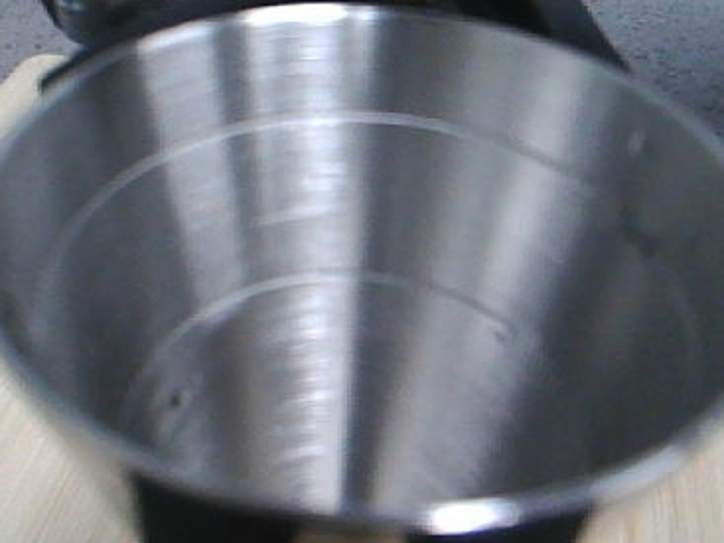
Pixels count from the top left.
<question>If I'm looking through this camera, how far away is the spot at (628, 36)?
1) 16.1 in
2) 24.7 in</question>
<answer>1</answer>
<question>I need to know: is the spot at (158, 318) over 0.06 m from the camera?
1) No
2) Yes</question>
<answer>2</answer>
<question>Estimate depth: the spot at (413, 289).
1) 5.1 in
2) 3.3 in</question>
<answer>1</answer>
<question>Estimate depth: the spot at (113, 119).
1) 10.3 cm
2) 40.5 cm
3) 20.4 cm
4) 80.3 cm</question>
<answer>1</answer>
